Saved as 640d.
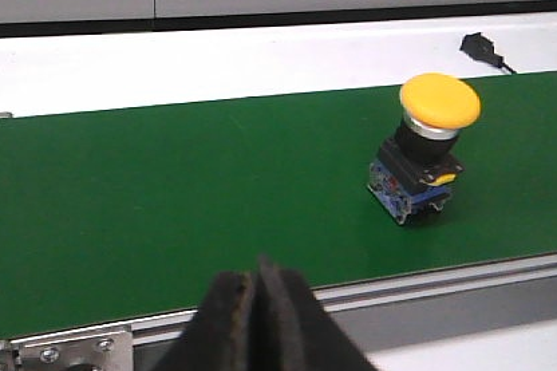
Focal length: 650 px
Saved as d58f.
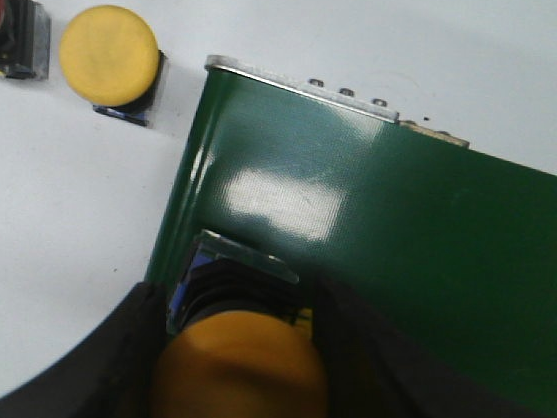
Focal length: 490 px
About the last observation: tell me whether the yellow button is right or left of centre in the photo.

Left

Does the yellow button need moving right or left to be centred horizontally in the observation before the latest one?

Left

